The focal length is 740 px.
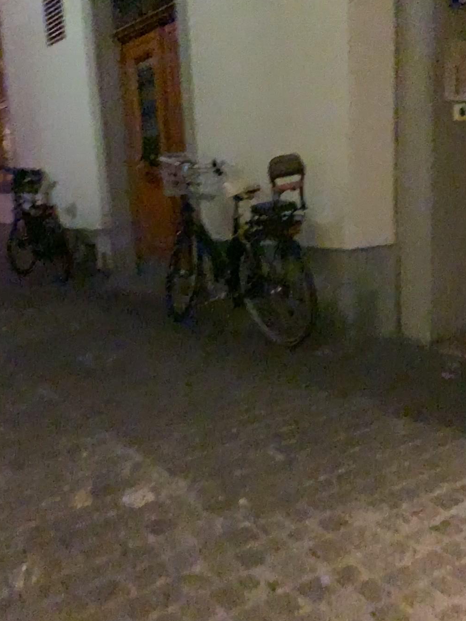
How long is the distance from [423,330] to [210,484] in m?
1.91

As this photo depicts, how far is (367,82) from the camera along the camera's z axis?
155 inches

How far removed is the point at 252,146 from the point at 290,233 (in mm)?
719

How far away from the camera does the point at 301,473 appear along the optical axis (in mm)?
2624

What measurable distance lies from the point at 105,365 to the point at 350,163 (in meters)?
1.73

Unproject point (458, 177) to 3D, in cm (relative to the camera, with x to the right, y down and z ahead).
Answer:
(125, -74, 404)

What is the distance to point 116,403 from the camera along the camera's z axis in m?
3.44

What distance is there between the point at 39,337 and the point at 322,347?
1.84 meters

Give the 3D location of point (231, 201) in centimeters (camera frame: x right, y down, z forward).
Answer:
(-1, -68, 465)

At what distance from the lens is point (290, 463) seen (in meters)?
2.71

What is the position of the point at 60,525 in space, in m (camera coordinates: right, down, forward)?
(-0.55, 0.69, 2.36)

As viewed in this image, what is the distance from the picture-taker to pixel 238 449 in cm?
287

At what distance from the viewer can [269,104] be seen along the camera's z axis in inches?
176

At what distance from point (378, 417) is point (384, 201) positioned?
1.42 metres

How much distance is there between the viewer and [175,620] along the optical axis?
1.86m

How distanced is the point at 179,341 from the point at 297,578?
250 cm

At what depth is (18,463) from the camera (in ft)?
9.38

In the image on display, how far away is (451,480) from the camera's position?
97.6 inches
